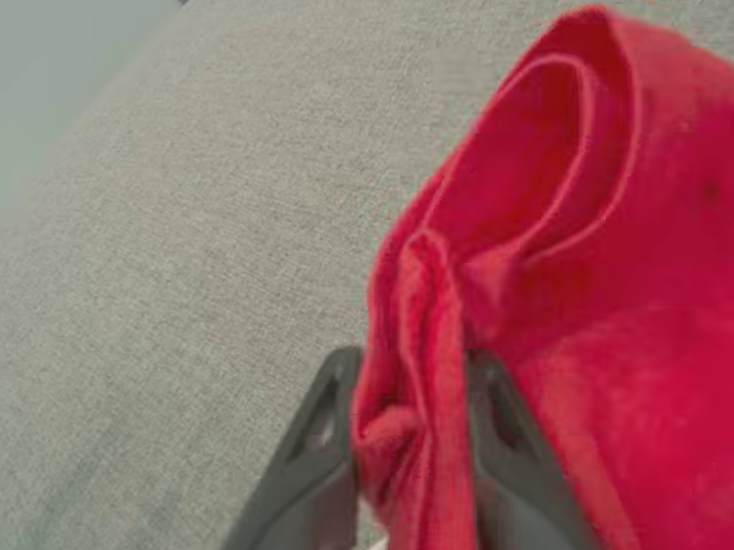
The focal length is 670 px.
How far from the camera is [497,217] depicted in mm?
111

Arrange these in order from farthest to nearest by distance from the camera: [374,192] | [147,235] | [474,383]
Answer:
[147,235]
[374,192]
[474,383]

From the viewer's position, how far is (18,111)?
941 millimetres

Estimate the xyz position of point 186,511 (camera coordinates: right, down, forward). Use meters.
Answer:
(-0.051, 0.068, 0.188)

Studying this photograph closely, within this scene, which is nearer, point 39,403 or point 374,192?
point 374,192

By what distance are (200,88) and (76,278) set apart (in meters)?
0.118

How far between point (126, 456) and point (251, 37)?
0.231 m

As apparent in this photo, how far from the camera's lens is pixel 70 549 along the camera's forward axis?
0.685ft

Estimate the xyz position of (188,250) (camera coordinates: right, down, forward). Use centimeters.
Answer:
(-6.9, -0.9, 26.2)

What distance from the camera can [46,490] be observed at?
0.758 feet

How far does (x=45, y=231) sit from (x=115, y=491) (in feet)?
0.621

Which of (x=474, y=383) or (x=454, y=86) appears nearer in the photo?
(x=474, y=383)

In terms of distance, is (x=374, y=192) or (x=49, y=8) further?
(x=49, y=8)

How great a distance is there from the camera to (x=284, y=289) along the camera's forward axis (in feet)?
0.712

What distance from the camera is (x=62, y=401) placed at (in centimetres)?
25.3

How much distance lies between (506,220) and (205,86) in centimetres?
27.2

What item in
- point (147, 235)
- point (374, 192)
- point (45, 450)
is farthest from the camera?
point (147, 235)

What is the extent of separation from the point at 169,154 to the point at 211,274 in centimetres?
10.1

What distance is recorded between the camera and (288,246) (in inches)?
8.97

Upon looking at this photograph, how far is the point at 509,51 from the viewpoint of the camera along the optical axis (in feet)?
0.744

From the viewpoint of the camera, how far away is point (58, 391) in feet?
0.850

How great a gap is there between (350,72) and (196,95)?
108 mm

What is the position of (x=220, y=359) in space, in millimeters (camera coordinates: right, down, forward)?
(-46, 27, 215)
